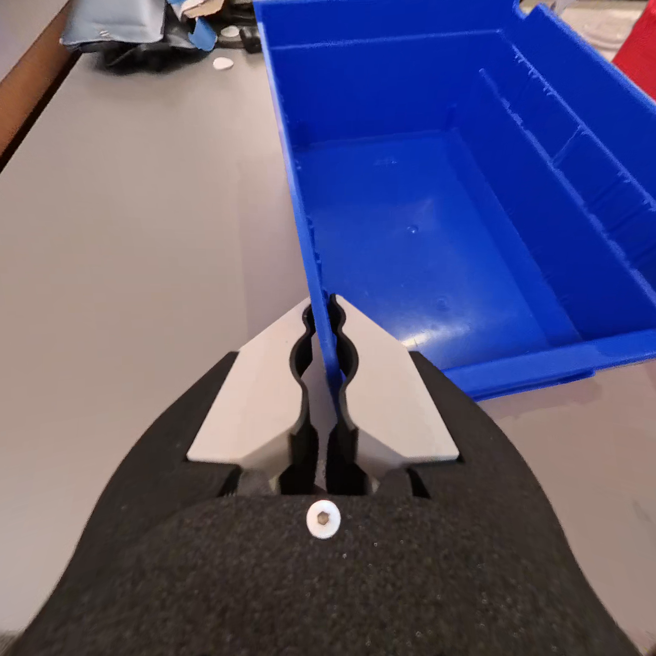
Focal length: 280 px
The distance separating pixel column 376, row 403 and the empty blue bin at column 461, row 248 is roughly 8.3 in.
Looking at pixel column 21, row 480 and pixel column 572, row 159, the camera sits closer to pixel column 21, row 480.
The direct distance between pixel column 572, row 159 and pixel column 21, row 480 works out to 16.4 in.
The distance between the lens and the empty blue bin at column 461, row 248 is 9.4 in.
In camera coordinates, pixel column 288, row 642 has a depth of 1.5 in.
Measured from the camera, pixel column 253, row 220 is 9.9 in away.
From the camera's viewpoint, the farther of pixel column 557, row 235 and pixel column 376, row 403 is pixel column 557, row 235.
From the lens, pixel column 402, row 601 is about 1.6 in away.
